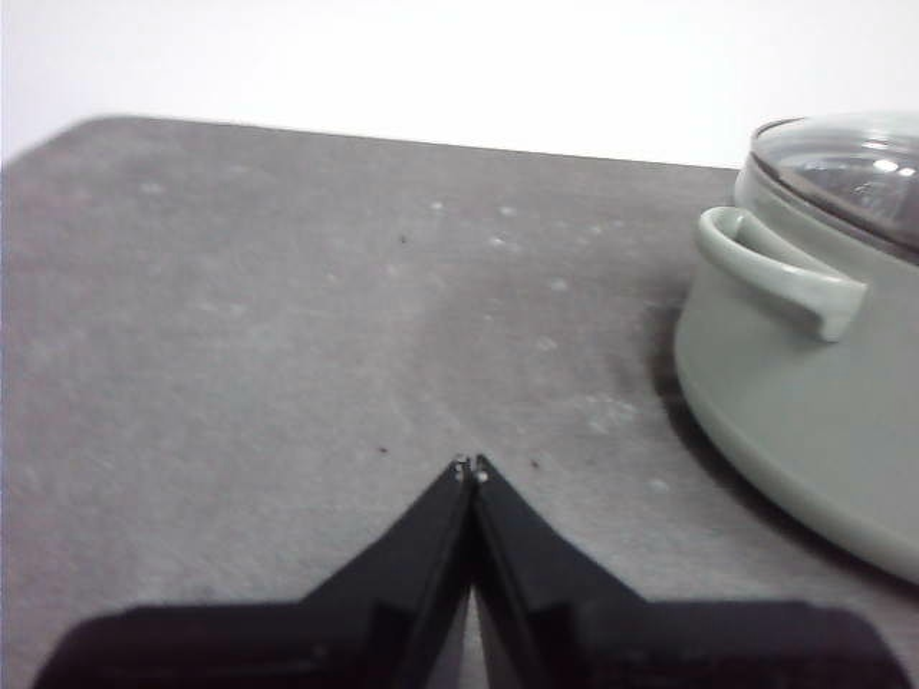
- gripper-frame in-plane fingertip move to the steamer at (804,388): 13.1 centimeters right, 3.4 centimeters down
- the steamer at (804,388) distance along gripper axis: 11.9 centimeters
